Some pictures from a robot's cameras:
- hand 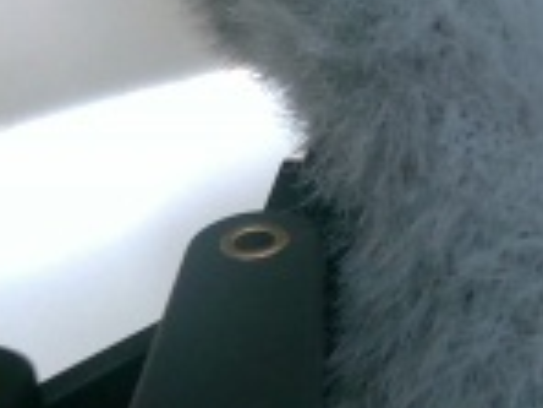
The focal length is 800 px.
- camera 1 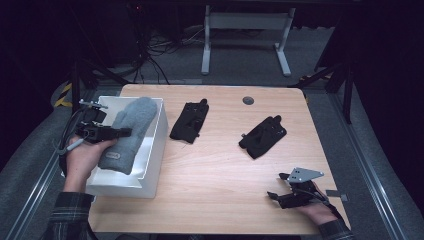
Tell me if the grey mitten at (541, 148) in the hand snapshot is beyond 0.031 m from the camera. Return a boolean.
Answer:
true
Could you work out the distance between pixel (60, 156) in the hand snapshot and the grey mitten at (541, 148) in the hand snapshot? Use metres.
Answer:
0.190 m
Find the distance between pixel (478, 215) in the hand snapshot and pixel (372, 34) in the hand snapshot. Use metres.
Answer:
0.021 m
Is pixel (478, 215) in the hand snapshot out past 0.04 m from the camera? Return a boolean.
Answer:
true
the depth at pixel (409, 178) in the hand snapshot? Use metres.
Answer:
0.076 m
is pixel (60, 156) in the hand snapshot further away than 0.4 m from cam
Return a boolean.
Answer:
false
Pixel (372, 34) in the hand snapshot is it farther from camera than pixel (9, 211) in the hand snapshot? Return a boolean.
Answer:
false
